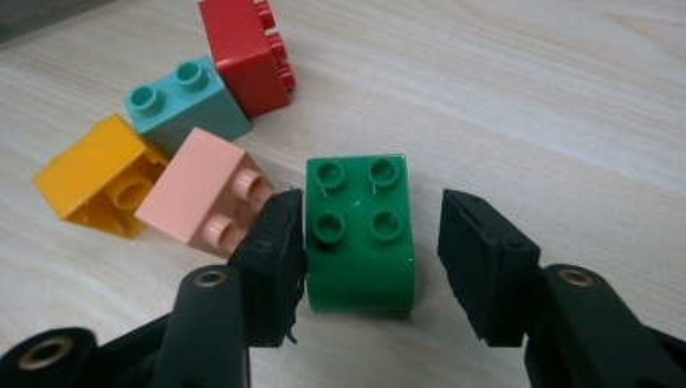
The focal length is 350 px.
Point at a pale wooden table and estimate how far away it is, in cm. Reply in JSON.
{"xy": [567, 97], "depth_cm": 13.5}
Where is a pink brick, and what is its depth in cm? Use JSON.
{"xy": [201, 198], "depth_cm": 9.9}
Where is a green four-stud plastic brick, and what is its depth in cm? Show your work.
Location: (361, 235)
Opposite edges: (307, 240), (412, 235)
Size in the image = sqrt((412 - 307)**2 + (240 - 235)**2) = 105 px
Actual size ~ 2.6 cm
Distance from the camera = focal length * actual size / size in the image = 350 * 2.6 / 105 = 8.7 cm
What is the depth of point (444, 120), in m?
0.136
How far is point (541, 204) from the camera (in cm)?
12.3
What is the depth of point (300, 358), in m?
0.113
